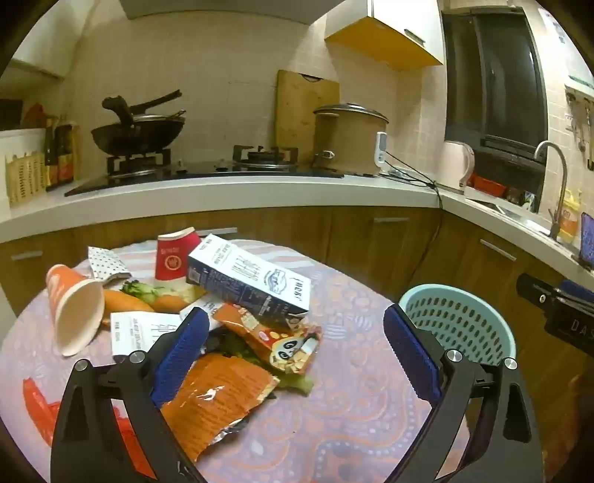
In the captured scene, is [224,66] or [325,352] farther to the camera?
[224,66]

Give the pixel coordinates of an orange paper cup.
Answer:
[76,308]

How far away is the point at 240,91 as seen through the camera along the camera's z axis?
2.557ft

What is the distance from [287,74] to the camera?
80.1 centimetres

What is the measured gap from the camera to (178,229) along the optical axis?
0.39 meters

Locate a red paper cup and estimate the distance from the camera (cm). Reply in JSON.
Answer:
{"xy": [173, 256], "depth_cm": 24.3}

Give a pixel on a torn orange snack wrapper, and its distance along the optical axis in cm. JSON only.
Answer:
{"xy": [219, 394], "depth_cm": 13.1}

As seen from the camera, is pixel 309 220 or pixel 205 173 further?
pixel 309 220

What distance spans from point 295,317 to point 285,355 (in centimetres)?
4.1

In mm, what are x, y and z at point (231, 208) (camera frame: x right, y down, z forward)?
(-124, -72, 412)

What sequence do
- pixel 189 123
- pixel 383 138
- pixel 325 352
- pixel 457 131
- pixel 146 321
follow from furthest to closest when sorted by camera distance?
pixel 457 131, pixel 189 123, pixel 383 138, pixel 325 352, pixel 146 321

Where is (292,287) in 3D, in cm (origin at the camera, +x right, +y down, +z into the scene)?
(-0.5, 4.3, 24.0)

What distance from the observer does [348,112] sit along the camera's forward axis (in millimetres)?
609

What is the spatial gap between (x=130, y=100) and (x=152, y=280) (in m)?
0.86

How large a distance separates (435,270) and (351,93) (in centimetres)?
93.5

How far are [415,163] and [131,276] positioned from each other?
1.31 metres

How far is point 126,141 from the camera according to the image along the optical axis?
1.355 feet

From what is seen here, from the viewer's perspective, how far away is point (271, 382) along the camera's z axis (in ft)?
0.52

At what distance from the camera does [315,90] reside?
0.87 metres

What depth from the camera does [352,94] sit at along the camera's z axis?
0.96m

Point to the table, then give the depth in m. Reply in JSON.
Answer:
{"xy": [353, 401], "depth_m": 0.163}
